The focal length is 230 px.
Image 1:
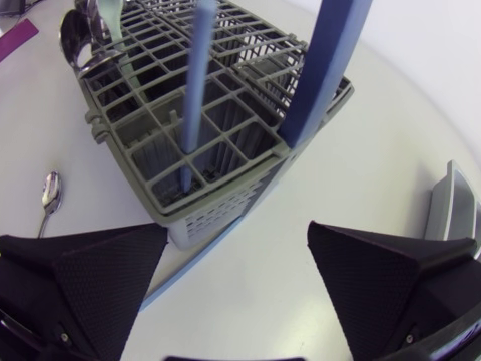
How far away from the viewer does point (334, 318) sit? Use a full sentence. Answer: The camera depth at point (334, 318) is 18.0 cm.
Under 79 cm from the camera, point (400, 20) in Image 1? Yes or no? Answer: Yes.
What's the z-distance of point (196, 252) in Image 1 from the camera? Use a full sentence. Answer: Looking through the camera, point (196, 252) in Image 1 is about 18.7 cm away.
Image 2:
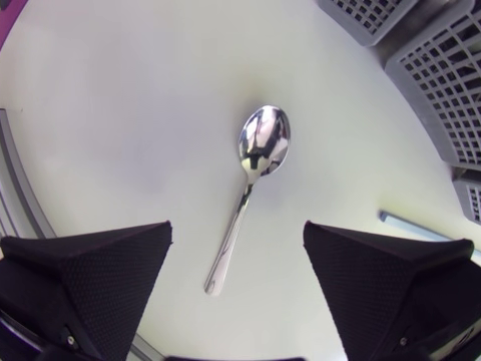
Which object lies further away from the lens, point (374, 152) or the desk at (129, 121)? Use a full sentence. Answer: When point (374, 152) and the desk at (129, 121) are compared by camera distance, the farther is the desk at (129, 121).
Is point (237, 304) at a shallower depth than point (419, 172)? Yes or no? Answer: No.
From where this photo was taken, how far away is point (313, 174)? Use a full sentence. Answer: The z-distance from the camera to point (313, 174) is 13.4 cm.
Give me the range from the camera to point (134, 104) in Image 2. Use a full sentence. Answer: Point (134, 104) in Image 2 sits 14.5 cm from the camera.
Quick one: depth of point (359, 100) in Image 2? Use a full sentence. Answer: Point (359, 100) in Image 2 appears at a camera distance of 12.3 cm.
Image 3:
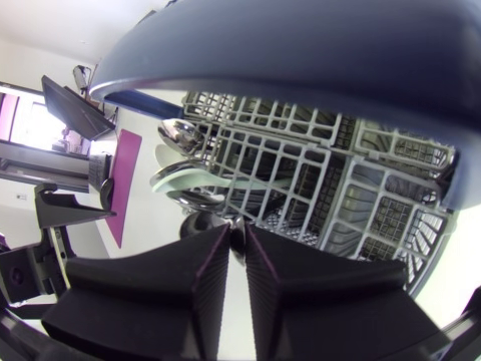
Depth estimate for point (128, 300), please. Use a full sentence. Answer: From where the picture was taken, point (128, 300) is about 3.9 cm away.
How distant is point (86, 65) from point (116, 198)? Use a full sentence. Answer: In the real scene, point (116, 198) and point (86, 65) are separated by 217.0 cm, point to point.
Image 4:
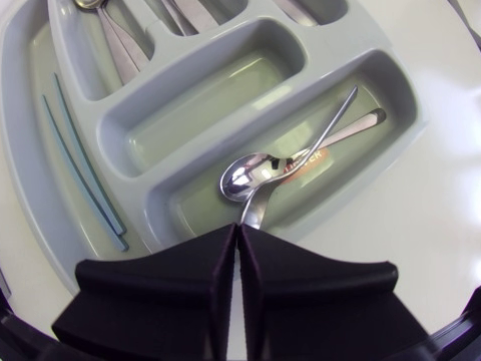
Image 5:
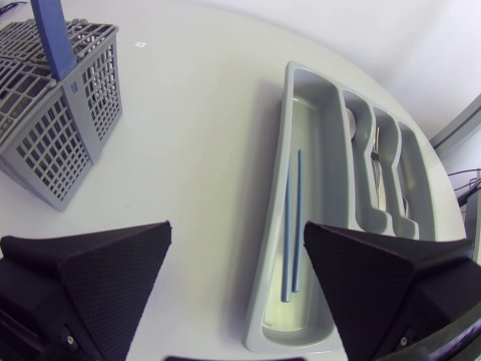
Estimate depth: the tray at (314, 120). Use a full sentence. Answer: From the lens, the tray at (314, 120) is about 33.5 cm away.
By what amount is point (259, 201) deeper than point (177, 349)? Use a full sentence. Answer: Taking point (177, 349) as the reference, point (259, 201) is farther away by 9.1 cm.
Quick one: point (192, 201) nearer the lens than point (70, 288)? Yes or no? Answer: No.
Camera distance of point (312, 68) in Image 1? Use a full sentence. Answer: From the lens, point (312, 68) in Image 1 is about 7.3 cm away.
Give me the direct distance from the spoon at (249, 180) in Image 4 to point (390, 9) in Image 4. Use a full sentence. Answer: The distance from the spoon at (249, 180) in Image 4 to point (390, 9) in Image 4 is 24.5 cm.
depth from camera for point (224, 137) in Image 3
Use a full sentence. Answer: The distance between the lens and point (224, 137) in Image 3 is 15.4 cm.
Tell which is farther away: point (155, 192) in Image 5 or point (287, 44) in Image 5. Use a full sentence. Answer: When point (155, 192) in Image 5 and point (287, 44) in Image 5 are compared by camera distance, the farther is point (287, 44) in Image 5.
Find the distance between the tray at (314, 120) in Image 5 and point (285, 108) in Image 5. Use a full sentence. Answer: distance from the tray at (314, 120) in Image 5 to point (285, 108) in Image 5 is roughly 10.9 cm
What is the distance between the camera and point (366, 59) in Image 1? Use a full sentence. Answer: As far as I can tell, point (366, 59) in Image 1 is 41.4 cm from the camera.
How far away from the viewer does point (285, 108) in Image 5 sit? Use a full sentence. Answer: From where the picture was taken, point (285, 108) in Image 5 is about 24.9 cm away.
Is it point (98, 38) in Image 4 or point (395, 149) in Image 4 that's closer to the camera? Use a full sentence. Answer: Looking at point (98, 38) in Image 4 and point (395, 149) in Image 4, the camera sits closer to point (395, 149) in Image 4.
